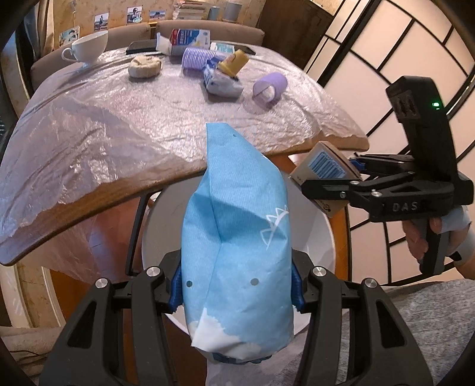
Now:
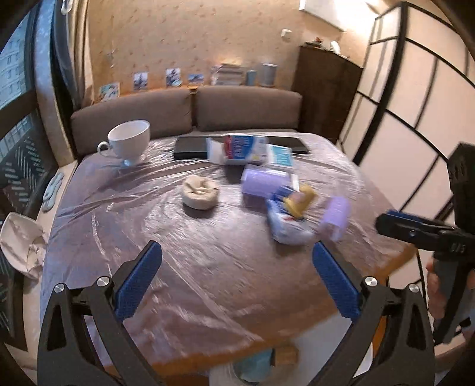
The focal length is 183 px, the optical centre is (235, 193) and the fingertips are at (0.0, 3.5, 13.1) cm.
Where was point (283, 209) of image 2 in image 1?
[215, 68]
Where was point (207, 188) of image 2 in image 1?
[151, 60]
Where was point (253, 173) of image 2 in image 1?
[192, 50]
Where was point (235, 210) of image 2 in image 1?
[175, 77]
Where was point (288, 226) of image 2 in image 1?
[219, 76]
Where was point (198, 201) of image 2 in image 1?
[142, 69]
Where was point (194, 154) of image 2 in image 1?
[144, 50]
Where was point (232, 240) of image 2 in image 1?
[168, 92]
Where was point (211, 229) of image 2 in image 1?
[150, 87]
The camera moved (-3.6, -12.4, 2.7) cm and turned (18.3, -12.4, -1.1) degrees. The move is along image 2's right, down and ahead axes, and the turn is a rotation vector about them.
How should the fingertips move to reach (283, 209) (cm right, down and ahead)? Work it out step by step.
In image 1: (215, 68)
Lens distortion: too large to triangulate
Depth ≈ 23.9 cm
Right of the camera = (x - centre x) · depth / focal length = (283 - 235) · 23.9 / 183 = 6.3 cm
Down from the camera = (y - centre y) · depth / focal length = (209 - 193) · 23.9 / 183 = 2.1 cm
Offset = (right, down, depth) - fingertips = (6.3, 2.1, 23.9) - (0.0, 3.5, 13.1) = (6.3, -1.4, 10.8) cm
If I closed now, would that point be between the fingertips? no
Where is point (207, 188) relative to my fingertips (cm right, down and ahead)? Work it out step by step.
In image 1: (151, 60)
Lens distortion: too large to triangulate
Depth ≈ 25.9 cm
Right of the camera = (x - centre x) · depth / focal length = (207 - 235) · 25.9 / 183 = -4.0 cm
Down from the camera = (y - centre y) · depth / focal length = (188 - 193) · 25.9 / 183 = -0.7 cm
Offset = (right, down, depth) - fingertips = (-4.0, -0.7, 25.9) - (0.0, 3.5, 13.1) = (-4.0, -4.2, 12.8) cm
If I closed now, would that point be between the fingertips? no
